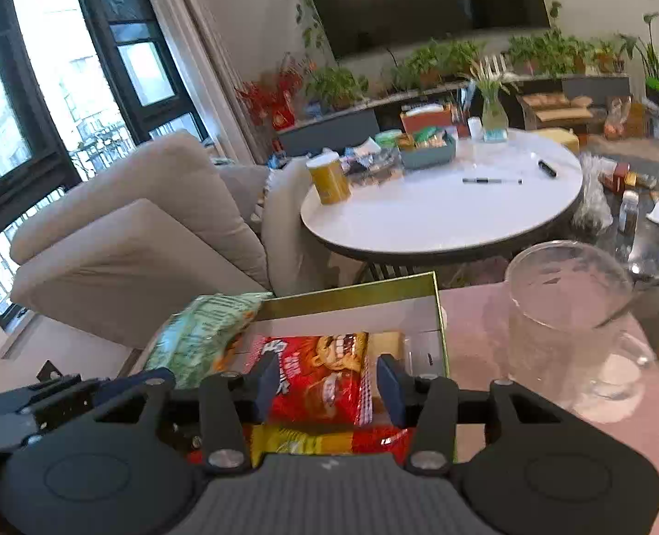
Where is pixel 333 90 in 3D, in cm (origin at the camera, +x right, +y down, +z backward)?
(2.6, -114.5, -200.9)

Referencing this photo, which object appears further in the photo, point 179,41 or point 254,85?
point 254,85

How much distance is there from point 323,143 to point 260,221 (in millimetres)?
1600

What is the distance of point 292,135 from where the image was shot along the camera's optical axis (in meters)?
2.19

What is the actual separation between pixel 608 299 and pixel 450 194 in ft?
1.98

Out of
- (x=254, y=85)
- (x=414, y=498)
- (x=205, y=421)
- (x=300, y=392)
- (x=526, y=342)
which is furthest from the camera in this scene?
(x=254, y=85)

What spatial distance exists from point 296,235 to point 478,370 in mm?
631

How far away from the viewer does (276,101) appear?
2.13m

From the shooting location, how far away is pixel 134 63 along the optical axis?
1.55 metres

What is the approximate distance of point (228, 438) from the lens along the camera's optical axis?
0.06m

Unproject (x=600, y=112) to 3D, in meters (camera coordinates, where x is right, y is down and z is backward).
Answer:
(1.761, -1.025, -1.541)

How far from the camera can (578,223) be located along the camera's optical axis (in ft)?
1.90

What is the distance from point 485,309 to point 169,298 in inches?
20.15

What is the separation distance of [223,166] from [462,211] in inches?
21.55

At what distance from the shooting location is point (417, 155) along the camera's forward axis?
866mm

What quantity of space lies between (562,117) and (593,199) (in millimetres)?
1380

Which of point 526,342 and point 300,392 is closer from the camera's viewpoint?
point 526,342

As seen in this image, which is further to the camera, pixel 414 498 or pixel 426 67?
pixel 426 67

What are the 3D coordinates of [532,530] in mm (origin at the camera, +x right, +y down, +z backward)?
(30, 39, -33)

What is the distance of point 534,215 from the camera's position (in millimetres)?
555

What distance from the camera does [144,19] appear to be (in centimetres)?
152.9

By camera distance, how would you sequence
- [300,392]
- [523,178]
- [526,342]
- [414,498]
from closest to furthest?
[414,498] < [526,342] < [300,392] < [523,178]

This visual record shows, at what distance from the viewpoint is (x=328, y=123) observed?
2.12m
